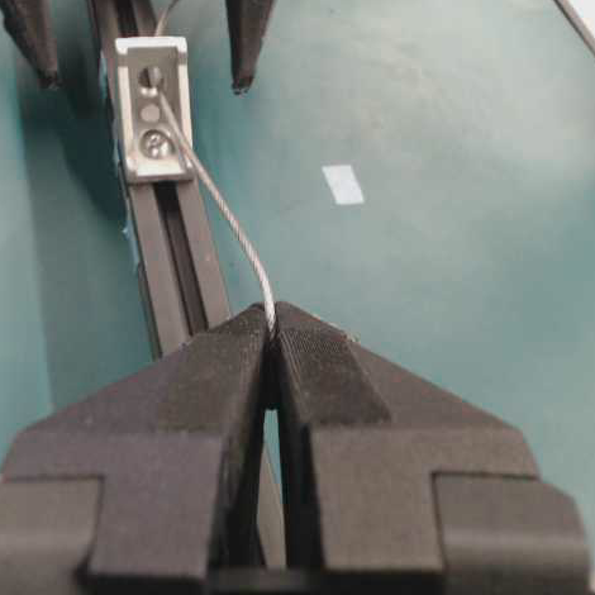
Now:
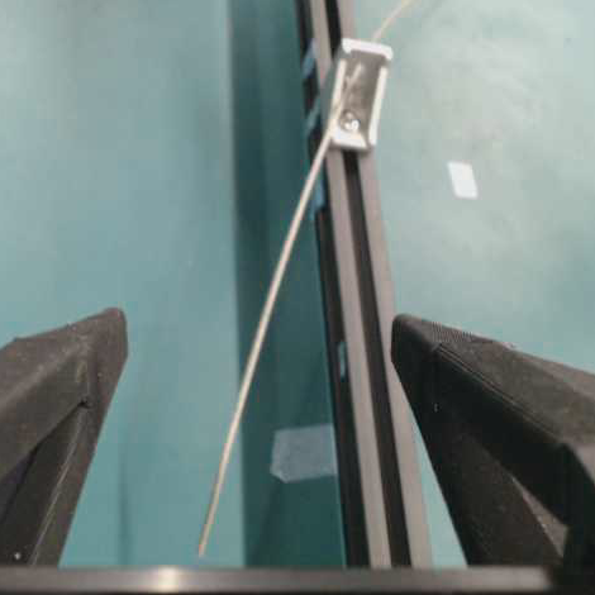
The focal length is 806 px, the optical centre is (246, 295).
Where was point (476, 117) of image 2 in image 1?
[349, 103]
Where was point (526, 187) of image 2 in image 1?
[425, 177]
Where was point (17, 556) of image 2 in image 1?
on the gripper
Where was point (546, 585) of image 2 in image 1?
on the gripper
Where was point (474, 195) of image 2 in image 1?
[360, 200]
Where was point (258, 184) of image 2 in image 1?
[73, 246]
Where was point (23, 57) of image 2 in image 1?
out of view
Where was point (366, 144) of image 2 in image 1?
[183, 170]
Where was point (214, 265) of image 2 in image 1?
[20, 368]
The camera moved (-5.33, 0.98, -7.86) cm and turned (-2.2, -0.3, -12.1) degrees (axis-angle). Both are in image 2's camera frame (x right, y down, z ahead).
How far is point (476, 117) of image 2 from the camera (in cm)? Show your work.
Same point in image 1: (349, 103)
Lens distortion: small
Corrected for the turn = (349, 103) rotated by (2.2, 0.3, 12.1) degrees = (396, 97)
Disparity in x = 396 - 476 = -80 px
Pixels from centre = 396 - 246 = 150 px
Depth = (focal length * move right - pixels from centre * move ahead) / disparity = (806 * (-5.33) - 150 * (-7.86)) / (-80) = (-4295.98 - (-1179)) / (-80) = -3116.98 / (-80) = 39.0 cm
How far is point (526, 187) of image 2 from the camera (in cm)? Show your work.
Same point in image 1: (425, 177)
Lens distortion: small
Corrected for the turn = (425, 177) rotated by (2.2, 0.3, 12.1) degrees = (455, 186)
Disparity in x = 455 - 526 = -71 px
Pixels from centre = 455 - 246 = 209 px
Depth = (focal length * move right - pixels from centre * move ahead) / disparity = (806 * (-5.33) - 209 * (-7.86)) / (-71) = (-4295.98 - (-1642.74)) / (-71) = -2653.24 / (-71) = 37.4 cm
